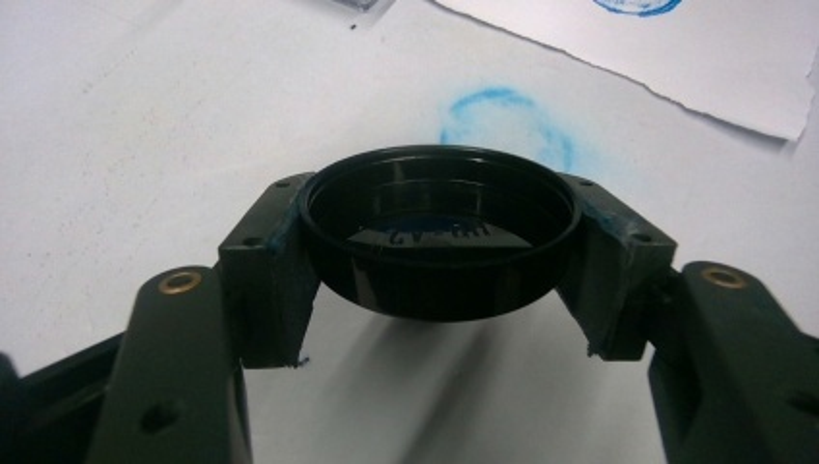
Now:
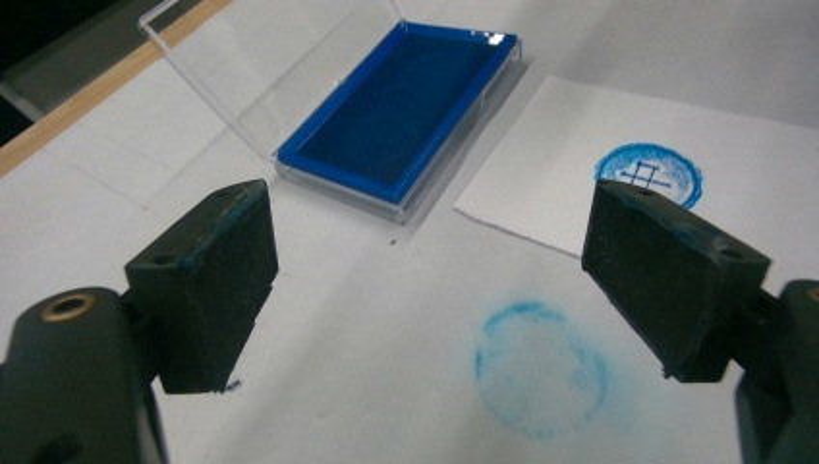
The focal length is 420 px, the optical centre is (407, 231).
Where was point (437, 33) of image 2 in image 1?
out of view
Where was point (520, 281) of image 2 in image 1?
[491, 69]
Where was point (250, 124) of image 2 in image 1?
out of view
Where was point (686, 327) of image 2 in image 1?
on the gripper
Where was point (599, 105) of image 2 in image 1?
out of view
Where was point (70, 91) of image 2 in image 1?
out of view
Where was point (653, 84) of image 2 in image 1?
out of view
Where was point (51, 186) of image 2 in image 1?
out of view
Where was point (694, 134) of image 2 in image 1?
out of view
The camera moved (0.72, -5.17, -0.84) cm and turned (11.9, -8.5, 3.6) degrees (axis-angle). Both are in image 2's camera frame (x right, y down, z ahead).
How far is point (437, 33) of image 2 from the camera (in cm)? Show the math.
In image 1: out of view, so can't triangulate
Depth ≈ 26.5 cm
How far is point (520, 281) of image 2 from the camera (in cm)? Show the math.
In image 1: (491, 69)
Lens distortion: small
Corrected for the turn = (491, 69) rotated by (-11.9, 8.5, -3.6) degrees = (544, 152)
Parallax in y = 152 - 281 = -129 px
Pixels from centre = 152 - 231 = -79 px
Depth = (focal length · move down - pixels from centre · move ahead) / parallax = (420 · (-5.17) - (-79) · (-0.84)) / (-129) = (-2171.4 - 66.36) / (-129) = -2237.76 / (-129) = 17.3 cm
